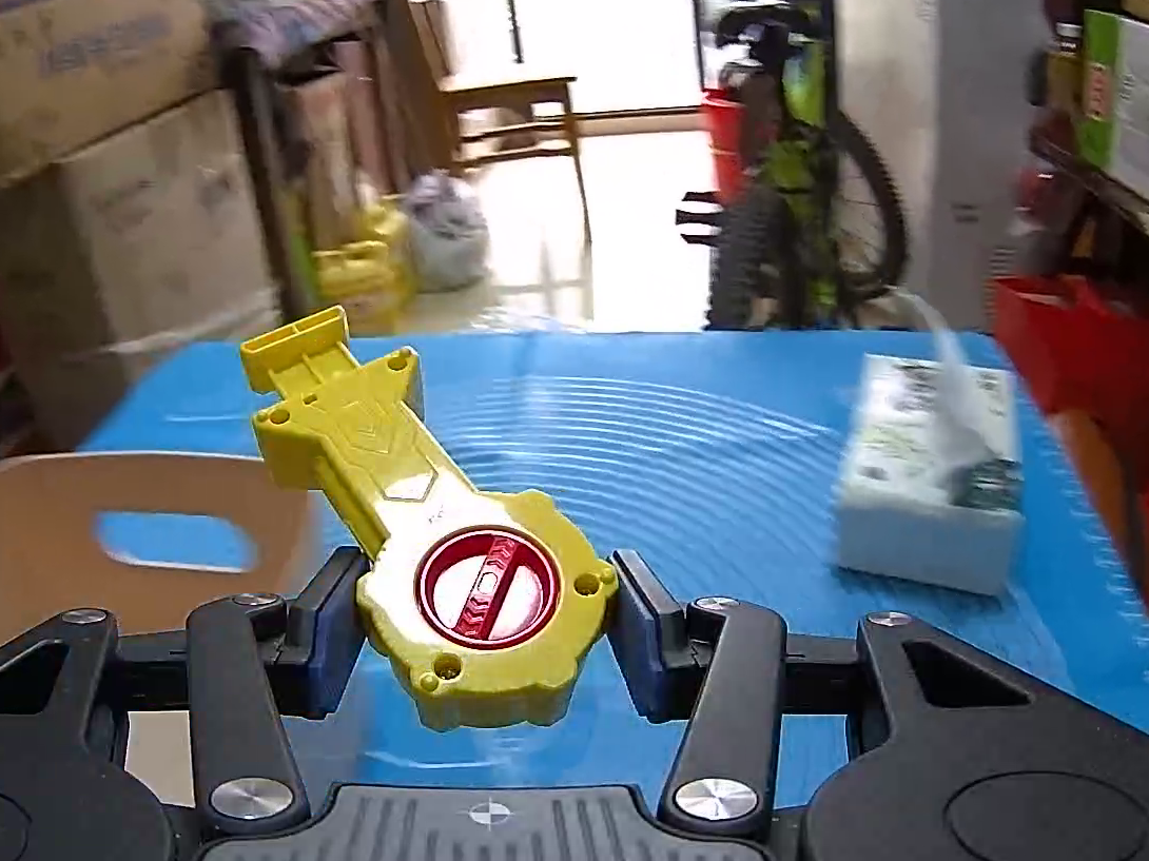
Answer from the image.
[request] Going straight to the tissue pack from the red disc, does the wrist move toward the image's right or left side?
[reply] right
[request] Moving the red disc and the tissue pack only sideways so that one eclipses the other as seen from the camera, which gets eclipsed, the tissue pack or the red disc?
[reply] the tissue pack
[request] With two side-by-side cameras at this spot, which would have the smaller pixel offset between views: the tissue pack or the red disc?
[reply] the tissue pack
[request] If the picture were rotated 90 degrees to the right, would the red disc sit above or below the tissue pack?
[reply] above
